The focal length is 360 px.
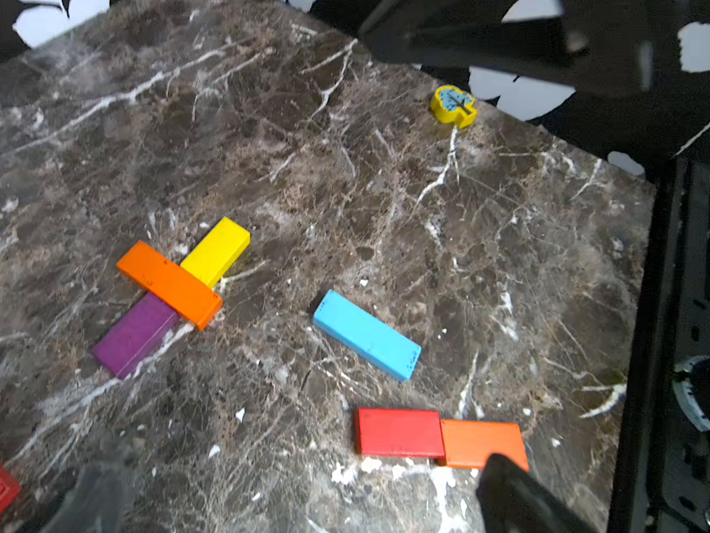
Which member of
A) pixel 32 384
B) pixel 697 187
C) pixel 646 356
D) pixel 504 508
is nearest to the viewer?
pixel 504 508

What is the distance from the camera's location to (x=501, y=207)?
41.9 centimetres

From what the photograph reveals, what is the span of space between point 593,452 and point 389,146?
1.056 ft

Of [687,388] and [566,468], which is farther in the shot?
[687,388]

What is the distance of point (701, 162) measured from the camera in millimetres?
522

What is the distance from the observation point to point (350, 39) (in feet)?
1.697

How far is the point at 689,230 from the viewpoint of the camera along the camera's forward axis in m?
0.461

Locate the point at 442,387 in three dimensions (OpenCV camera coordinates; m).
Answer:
(0.067, 0.091, 0.307)

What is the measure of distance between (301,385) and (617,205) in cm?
40.8

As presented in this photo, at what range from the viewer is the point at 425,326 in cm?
32.9

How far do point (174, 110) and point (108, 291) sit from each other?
0.214 meters

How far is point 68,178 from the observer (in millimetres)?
308

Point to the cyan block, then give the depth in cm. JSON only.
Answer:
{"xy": [367, 333], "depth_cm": 29.6}

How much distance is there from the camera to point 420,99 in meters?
0.481

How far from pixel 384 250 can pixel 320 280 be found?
72mm

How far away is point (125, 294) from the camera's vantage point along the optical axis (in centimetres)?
27.3

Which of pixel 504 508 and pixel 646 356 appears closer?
pixel 504 508

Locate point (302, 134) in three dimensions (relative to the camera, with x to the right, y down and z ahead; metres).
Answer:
(-0.062, -0.140, 0.405)
